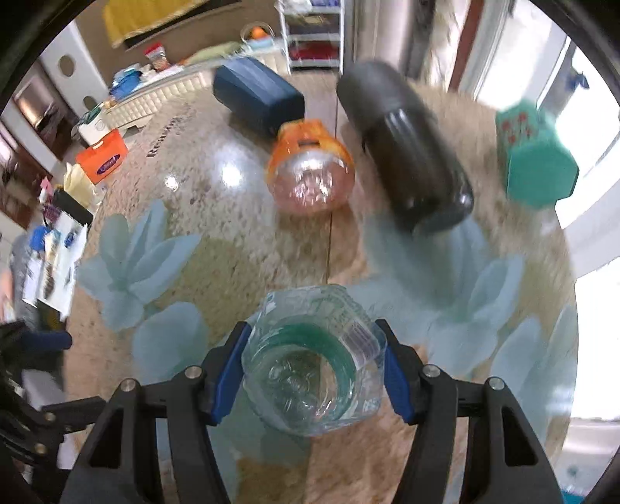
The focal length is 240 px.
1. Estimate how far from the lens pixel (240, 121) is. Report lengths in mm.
about 253 mm
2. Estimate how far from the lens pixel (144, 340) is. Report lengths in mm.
about 169 mm
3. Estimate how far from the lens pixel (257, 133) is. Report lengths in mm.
about 241 mm
